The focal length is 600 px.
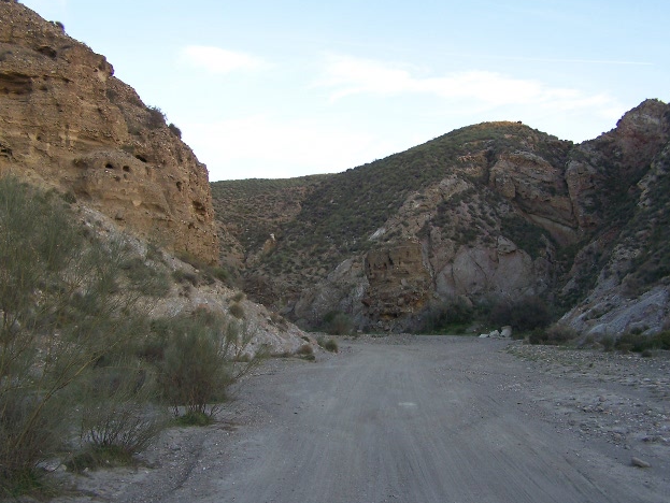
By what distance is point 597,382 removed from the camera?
14743 millimetres

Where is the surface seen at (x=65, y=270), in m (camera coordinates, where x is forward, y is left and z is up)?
(6.51, 2.93, -0.21)

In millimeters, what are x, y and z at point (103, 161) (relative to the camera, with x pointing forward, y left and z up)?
(24409, 9335, 3611)

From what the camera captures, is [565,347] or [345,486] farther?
[565,347]

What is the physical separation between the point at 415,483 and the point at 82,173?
20.7 meters

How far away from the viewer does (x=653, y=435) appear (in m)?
8.88

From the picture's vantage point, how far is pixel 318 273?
53.0m

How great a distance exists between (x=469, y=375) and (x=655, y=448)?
10349 millimetres

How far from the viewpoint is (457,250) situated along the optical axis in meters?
51.7

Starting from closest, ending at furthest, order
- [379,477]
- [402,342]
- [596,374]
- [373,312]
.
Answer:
[379,477] → [596,374] → [402,342] → [373,312]

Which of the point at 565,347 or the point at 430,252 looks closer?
the point at 565,347

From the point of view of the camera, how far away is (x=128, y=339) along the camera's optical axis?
23.4ft

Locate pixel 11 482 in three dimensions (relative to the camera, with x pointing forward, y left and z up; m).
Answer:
(6.04, 3.30, -2.35)

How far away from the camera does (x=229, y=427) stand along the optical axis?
10641mm

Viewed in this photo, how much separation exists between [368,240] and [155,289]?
153ft

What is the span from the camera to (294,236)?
2387 inches

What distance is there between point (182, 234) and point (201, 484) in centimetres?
2189

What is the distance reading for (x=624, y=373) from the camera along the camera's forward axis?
15708mm

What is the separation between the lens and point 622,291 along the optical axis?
31.5 m

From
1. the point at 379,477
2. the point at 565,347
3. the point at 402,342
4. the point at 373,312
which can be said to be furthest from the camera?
the point at 373,312

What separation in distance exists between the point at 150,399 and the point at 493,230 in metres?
48.6

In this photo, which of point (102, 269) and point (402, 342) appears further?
point (402, 342)

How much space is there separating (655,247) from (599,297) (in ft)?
13.5
